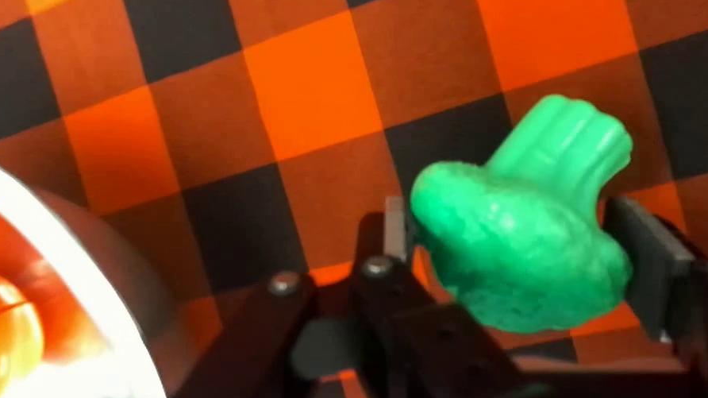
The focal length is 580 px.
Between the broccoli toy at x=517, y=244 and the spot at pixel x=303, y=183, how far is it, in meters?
About 0.093 m
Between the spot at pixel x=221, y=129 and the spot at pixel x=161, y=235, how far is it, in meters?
About 0.048 m
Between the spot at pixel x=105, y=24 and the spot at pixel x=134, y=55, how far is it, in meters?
About 0.016 m
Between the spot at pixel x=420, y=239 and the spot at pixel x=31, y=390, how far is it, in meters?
About 0.182 m
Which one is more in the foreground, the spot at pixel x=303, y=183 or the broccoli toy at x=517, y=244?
The broccoli toy at x=517, y=244
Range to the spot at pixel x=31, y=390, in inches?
About 9.7 in
